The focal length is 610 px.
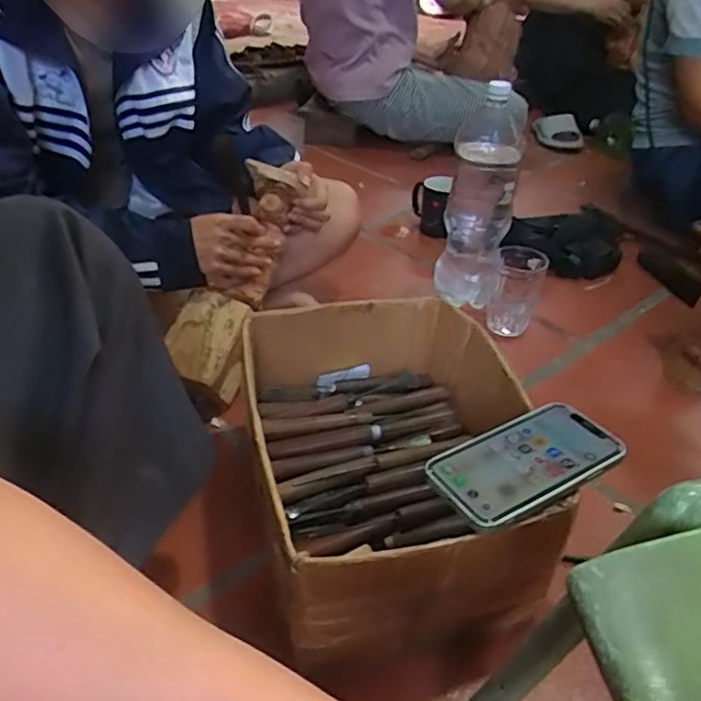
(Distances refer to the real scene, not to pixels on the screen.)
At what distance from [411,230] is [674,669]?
1.05 m

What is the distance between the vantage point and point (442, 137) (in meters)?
1.60

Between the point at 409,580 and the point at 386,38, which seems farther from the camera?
the point at 386,38

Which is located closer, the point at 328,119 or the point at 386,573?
the point at 386,573

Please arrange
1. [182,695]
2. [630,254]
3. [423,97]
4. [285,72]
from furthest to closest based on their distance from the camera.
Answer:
[285,72], [423,97], [630,254], [182,695]

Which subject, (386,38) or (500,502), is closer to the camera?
(500,502)

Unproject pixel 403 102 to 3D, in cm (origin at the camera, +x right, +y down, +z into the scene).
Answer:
(13.9, -65.3, 161.8)

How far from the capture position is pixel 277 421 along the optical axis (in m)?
0.65

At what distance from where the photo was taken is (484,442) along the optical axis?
0.49 metres

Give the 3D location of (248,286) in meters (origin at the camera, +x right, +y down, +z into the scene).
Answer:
(-0.127, -0.079, 0.763)

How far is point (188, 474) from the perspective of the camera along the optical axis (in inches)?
18.47

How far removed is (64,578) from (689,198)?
137.1 centimetres

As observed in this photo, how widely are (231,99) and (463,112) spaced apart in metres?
0.84

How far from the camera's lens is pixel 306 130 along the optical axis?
6.031 ft

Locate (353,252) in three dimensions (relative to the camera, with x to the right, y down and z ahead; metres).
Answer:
(0.006, -0.173, 1.079)

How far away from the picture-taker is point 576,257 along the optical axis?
1.10 m

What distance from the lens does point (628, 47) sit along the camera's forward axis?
1733 millimetres

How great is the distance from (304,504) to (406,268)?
0.57 metres

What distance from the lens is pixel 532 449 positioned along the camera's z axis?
488mm

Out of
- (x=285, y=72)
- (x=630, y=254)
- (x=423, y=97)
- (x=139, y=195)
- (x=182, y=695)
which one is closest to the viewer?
(x=182, y=695)

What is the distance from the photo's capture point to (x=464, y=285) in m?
0.99

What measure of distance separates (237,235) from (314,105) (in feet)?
4.08

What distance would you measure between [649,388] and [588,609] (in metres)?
0.65
